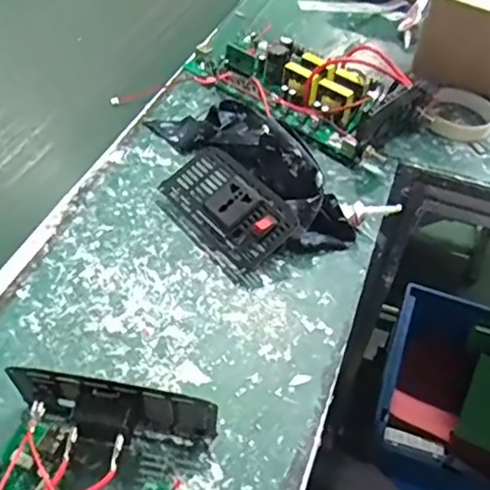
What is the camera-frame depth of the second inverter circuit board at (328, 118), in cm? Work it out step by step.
Edges: (225, 45), (400, 133)
Real size across the line of sight ≈ 23.0 cm
Size in pixels = √((400 − 225)² + (133 − 45)²) = 196 px
Focal length ≈ 580 px
Depth = focal length × real size ÷ size in pixels = 580 × 23.0 ÷ 196 = 68.1 cm
